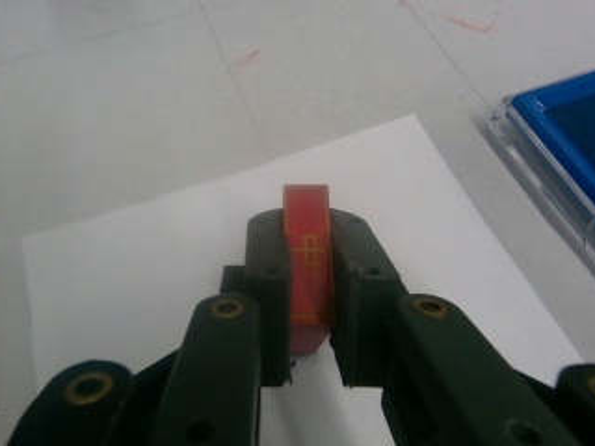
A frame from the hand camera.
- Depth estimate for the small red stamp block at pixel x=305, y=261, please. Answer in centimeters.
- 9.2 cm from the camera.
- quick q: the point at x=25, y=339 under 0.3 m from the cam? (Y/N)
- Y
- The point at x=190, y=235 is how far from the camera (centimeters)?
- Looks like 13.7 cm.
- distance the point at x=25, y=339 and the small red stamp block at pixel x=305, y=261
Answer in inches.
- They're about 3.8 in apart.
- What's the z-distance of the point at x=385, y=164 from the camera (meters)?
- 0.151 m.
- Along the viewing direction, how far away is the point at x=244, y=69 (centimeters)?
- Roughly 17.5 cm.
